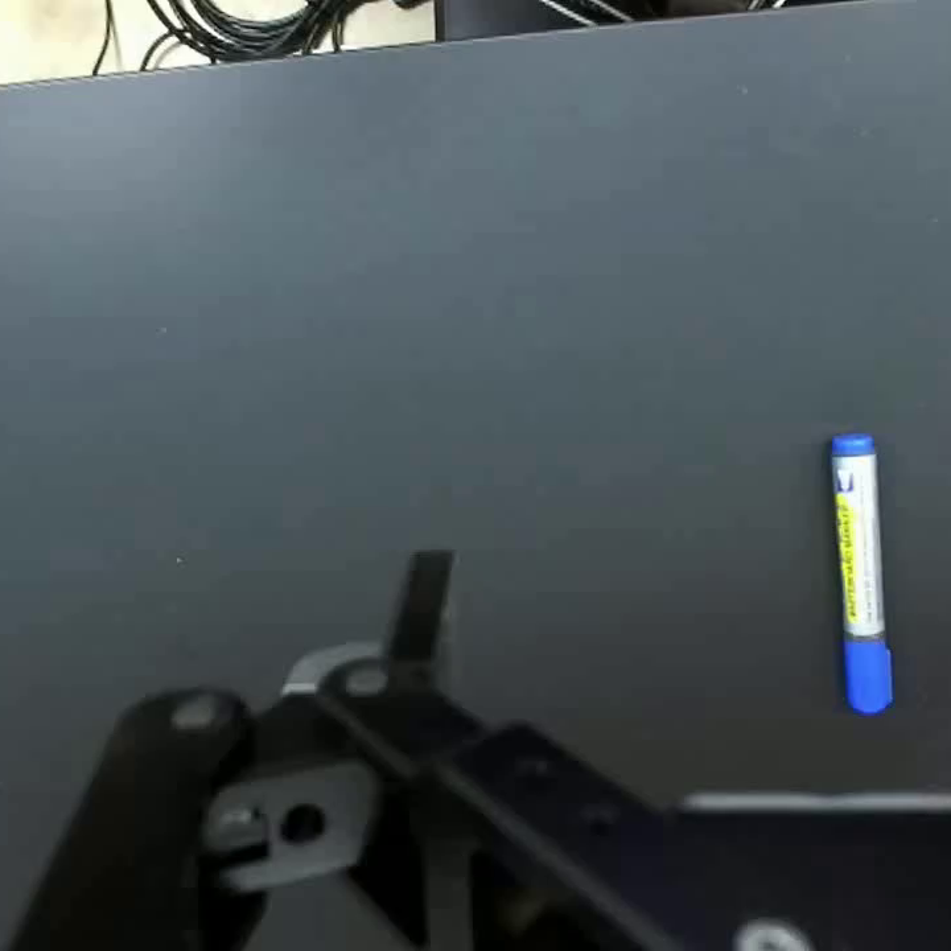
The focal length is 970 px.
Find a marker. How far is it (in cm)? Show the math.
Location: (849, 447)
Edge pixels: (850, 433), (870, 714)
Size in the image = √((870 - 850)² + (714 - 433)²) = 282 px
Physical size ≈ 13.5 cm
Depth = focal length · physical size / size in the image = 970 · 13.5 / 282 = 46.4 cm
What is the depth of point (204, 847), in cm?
9.0
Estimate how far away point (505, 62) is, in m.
0.415
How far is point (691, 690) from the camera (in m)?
0.468
